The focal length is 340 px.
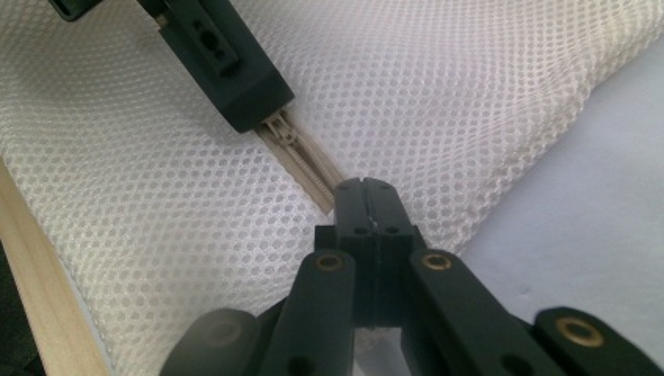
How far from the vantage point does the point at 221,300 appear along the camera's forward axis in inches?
3.66

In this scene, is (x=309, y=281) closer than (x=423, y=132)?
Yes

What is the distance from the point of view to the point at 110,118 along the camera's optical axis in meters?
0.137

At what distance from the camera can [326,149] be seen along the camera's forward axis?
11.9 cm

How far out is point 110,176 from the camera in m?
0.113

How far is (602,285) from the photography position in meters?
0.120

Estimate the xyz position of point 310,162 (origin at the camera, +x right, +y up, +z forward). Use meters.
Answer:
(-0.007, 0.008, 0.113)

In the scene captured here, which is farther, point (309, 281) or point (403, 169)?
point (403, 169)

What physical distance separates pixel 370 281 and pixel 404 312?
10 mm

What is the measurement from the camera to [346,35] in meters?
0.163

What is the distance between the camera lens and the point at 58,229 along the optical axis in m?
0.103

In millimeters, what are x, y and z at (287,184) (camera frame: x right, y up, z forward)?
(-14, 1, 107)

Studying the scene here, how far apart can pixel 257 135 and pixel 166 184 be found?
4.0 centimetres

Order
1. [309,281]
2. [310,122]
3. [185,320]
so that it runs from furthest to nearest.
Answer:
[310,122] → [185,320] → [309,281]

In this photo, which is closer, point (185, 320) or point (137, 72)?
point (185, 320)

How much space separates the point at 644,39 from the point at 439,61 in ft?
0.294

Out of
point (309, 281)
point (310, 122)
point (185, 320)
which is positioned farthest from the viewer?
point (310, 122)

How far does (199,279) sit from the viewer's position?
0.095 m

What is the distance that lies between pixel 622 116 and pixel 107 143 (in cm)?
21.0

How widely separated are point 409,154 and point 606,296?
8.8 cm

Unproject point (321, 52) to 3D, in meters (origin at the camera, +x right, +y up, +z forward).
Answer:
(-0.004, 0.062, 0.155)

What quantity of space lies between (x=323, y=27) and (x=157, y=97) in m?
0.088

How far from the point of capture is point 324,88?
0.142m
